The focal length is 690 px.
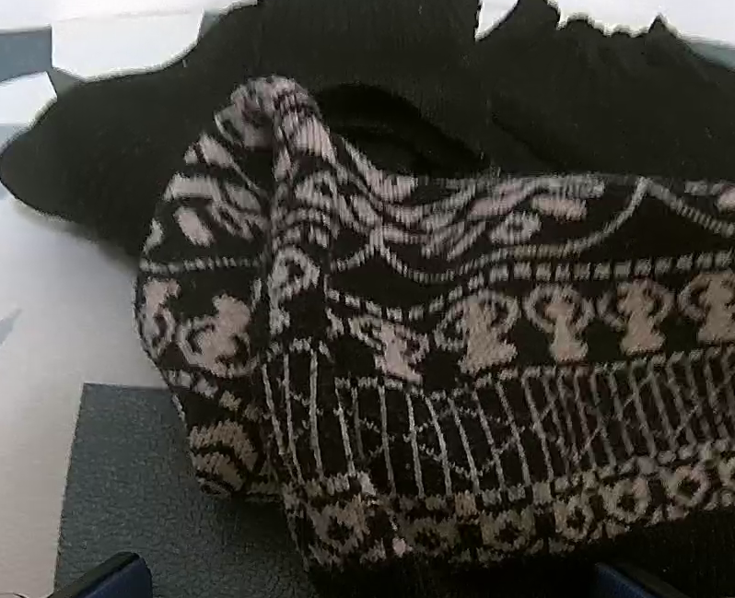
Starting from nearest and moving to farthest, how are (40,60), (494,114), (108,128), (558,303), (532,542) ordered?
(532,542) → (558,303) → (108,128) → (494,114) → (40,60)

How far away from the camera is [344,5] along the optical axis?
0.30 meters

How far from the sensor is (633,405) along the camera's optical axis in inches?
5.73

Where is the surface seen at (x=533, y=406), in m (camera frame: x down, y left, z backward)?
(0.023, -0.036, -0.144)

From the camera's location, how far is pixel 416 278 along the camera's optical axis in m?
0.16

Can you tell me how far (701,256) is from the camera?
0.512 ft

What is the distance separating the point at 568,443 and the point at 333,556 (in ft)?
0.18

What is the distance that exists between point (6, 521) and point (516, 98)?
24.7 cm

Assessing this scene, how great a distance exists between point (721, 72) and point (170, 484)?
1.115ft

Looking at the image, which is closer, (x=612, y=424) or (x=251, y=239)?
(x=612, y=424)

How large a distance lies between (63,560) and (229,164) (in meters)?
0.11

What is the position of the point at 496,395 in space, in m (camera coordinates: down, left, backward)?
(0.020, -0.028, -0.145)

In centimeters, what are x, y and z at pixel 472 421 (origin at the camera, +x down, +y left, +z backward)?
(2.5, -2.2, -14.2)

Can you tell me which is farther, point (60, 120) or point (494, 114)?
point (494, 114)

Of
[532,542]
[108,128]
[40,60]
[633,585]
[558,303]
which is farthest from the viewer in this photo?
[40,60]

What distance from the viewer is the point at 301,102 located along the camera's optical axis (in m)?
0.17

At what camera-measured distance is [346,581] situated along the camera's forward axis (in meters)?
0.13

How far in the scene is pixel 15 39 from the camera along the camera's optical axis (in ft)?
1.16

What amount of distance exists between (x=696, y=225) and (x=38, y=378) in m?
0.19

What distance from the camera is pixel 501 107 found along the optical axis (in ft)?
0.89

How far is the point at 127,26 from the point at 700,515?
37.2 centimetres

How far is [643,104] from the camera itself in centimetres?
29.5

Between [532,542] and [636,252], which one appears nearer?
[532,542]
